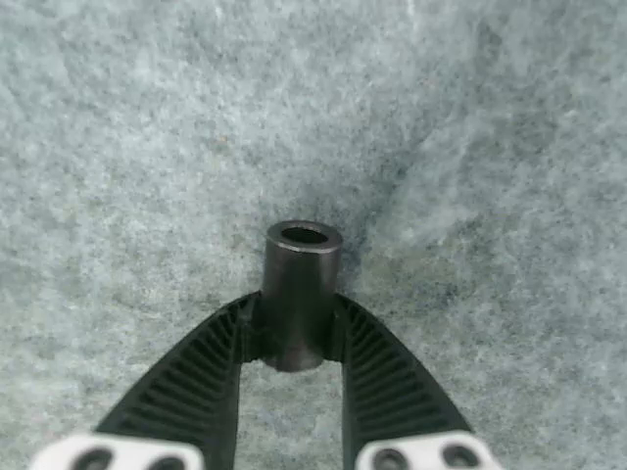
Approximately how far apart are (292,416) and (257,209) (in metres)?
0.064

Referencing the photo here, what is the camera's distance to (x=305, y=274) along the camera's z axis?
0.328ft

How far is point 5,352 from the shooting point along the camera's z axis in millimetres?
127

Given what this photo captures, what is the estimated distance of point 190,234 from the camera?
0.399ft

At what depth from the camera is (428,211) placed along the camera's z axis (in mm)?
121

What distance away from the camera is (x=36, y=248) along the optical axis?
0.397 feet

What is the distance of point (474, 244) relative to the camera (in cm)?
12.4

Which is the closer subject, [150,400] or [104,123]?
[150,400]

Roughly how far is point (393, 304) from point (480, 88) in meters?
0.063

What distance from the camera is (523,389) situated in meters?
0.134

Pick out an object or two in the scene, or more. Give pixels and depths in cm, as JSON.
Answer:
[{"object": "black sleeve", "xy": [302, 278], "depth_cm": 10.0}]

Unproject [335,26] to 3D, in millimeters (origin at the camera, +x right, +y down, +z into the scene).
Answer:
(3, -52, 111)

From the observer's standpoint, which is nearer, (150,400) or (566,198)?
(150,400)

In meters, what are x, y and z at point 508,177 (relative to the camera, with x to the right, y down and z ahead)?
(0.050, -0.016, 0.120)

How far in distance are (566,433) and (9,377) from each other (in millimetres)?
168

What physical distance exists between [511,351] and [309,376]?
60 mm

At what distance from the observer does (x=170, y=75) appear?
0.369 ft

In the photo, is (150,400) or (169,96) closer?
(150,400)
